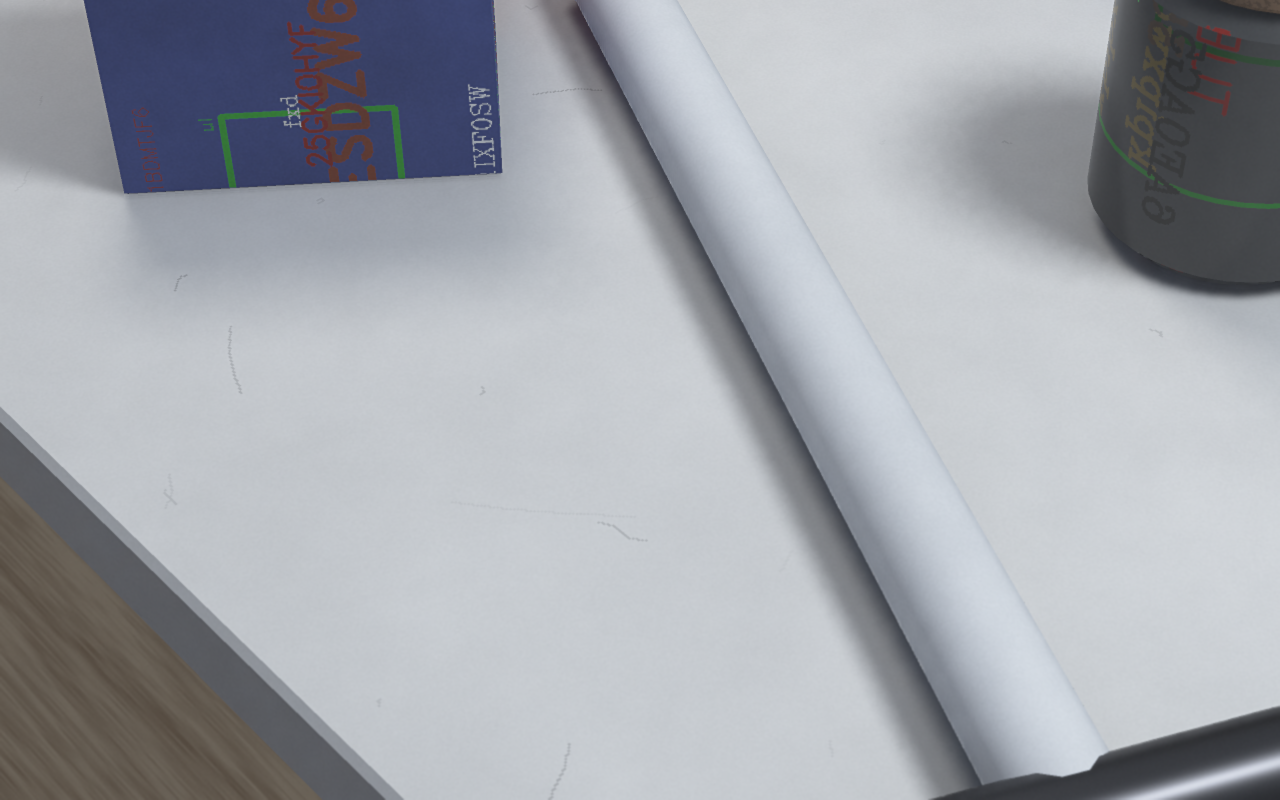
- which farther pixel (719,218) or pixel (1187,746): pixel (719,218)
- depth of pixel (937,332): 56.8 centimetres
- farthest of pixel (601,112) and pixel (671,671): pixel (601,112)
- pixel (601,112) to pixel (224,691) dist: 20.2 centimetres
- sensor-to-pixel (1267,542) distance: 51.6 centimetres
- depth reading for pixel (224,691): 51.9 centimetres
